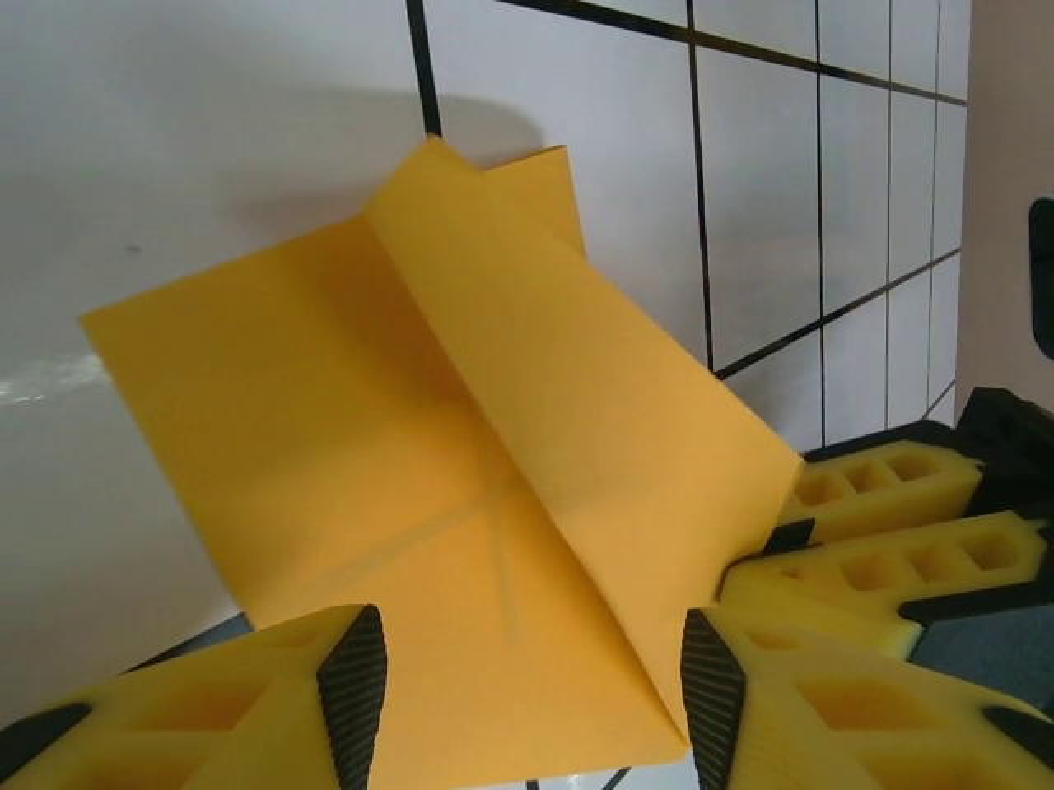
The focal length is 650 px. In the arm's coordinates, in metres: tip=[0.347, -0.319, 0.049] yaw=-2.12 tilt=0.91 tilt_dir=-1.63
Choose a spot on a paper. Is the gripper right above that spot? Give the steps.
Paper: pixel (404, 410)
Going straight down, the gripper lands at: (377, 575)
Gap right in the picture: about 0.006 m
Gap up in the picture: about 0.030 m
Picture right, in the arm's axes = (cos(yaw), sin(yaw)) = (cos(-2.12), sin(-2.12)) = (-0.522, -0.853)
Picture up, in the arm's axes = (-sin(yaw), cos(yaw)) = (0.853, -0.522)
Move = gap right * picture right + gap up * picture up = 0.006 * (-0.522, -0.853) + 0.030 * (0.853, -0.522) = (0.022, -0.021) m
Goal = tip + move = (0.347, -0.319) + (0.022, -0.021) = (0.369, -0.340) m
Distance to move = sqrt(0.022^2 + (-0.021)^2) = 0.030 m
Lined up (within 0.02 m)? 0.030 >= 0.02, so no
